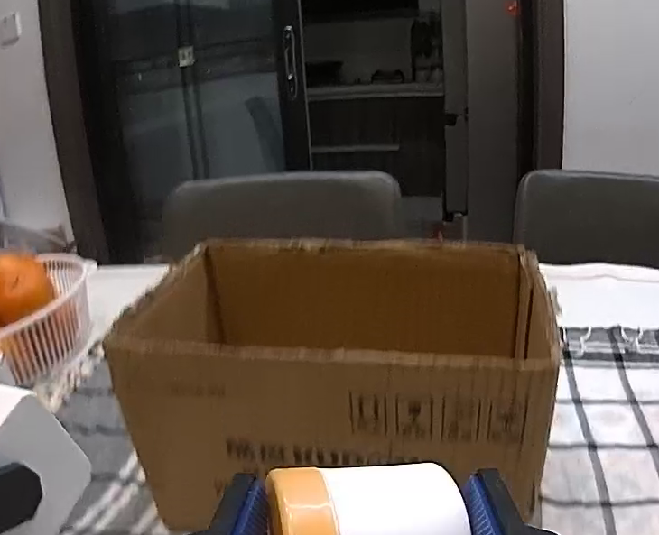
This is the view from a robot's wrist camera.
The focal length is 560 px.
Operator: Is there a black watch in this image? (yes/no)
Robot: No.
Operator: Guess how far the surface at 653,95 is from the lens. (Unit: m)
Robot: 1.30
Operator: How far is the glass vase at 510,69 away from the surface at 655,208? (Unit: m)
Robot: Not in the image.
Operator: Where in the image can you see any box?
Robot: 337,388
